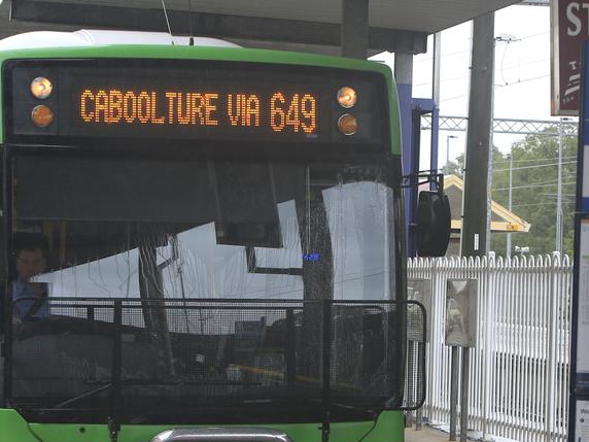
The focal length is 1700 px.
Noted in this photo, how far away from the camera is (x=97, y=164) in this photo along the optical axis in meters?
8.83

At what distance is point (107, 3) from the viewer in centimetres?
2348

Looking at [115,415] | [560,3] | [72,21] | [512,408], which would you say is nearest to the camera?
[115,415]

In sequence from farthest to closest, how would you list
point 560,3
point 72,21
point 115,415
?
point 72,21, point 560,3, point 115,415

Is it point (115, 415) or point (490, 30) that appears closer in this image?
point (115, 415)

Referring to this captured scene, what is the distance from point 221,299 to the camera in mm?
8758

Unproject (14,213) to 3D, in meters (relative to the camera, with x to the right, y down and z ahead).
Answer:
(-1.41, -0.04, 8.66)

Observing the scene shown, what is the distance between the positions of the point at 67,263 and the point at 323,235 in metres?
1.36

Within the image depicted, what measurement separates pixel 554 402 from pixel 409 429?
384cm

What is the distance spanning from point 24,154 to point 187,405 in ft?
5.03

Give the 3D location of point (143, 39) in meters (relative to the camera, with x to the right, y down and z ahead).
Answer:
(-0.86, -1.03, 9.67)

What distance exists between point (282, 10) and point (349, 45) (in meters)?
5.72

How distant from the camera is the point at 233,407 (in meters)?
8.76

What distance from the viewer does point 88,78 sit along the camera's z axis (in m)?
8.96

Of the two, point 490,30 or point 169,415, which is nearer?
point 169,415

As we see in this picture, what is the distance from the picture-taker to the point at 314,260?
8.97 meters

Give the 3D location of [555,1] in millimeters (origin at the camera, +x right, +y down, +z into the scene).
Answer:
(2118, -1780, 13725)

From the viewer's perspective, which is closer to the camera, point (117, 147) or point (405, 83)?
point (117, 147)

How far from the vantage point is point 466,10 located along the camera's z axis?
22785 millimetres

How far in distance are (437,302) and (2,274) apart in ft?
42.9

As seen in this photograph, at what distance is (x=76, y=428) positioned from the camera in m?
8.58

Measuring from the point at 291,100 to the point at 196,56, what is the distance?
564 mm

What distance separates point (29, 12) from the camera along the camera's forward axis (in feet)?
77.4
